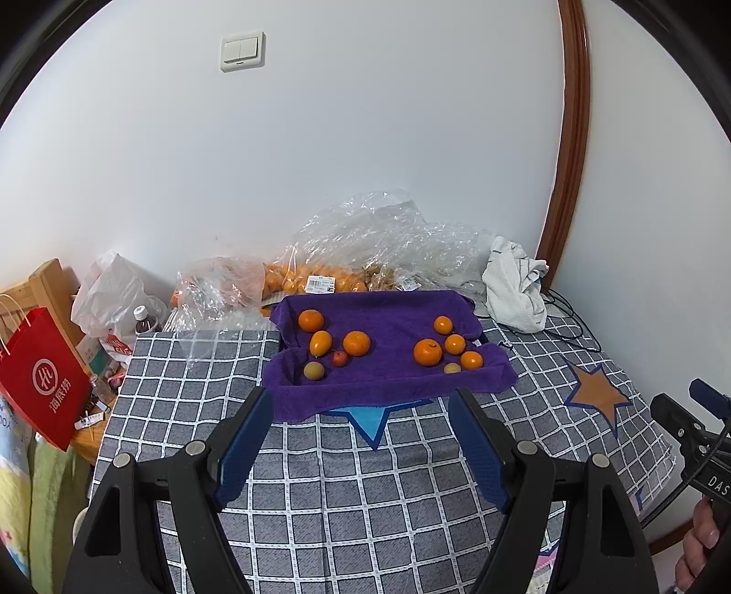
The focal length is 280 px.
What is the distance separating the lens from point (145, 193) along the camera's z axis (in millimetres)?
455

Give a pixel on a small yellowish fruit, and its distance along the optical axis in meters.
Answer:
[452, 368], 0.393 meters

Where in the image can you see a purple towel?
(388, 378)

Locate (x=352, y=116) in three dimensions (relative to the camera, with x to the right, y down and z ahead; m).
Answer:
(-0.016, -0.400, 0.458)

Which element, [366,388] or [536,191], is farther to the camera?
[536,191]

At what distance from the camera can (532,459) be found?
0.06 m

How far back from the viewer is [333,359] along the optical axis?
1.323 feet

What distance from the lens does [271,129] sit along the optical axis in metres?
0.45

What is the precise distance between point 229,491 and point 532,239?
85.9 cm

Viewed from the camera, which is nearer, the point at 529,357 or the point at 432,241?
the point at 529,357

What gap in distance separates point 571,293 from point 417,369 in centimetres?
56.6

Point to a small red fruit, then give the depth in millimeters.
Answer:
(339,359), 401 millimeters

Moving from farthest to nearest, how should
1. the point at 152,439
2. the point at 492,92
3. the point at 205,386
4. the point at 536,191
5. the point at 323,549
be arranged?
1. the point at 536,191
2. the point at 492,92
3. the point at 205,386
4. the point at 152,439
5. the point at 323,549

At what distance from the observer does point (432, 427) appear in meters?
0.34

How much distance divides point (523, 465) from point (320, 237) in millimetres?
554

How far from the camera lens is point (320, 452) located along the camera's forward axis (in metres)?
0.30

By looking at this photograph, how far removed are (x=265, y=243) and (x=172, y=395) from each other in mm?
381

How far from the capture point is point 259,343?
0.43 m

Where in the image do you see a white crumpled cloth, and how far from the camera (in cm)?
(516, 283), 48.8 cm

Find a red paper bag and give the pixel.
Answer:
[43, 378]

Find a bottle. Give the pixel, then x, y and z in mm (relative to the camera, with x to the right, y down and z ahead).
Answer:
(144,320), at (-444, 7, 449)

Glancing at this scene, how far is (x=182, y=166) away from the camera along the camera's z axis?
1.462 ft

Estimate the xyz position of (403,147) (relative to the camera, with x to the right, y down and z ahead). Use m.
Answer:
(0.089, -0.357, 0.512)
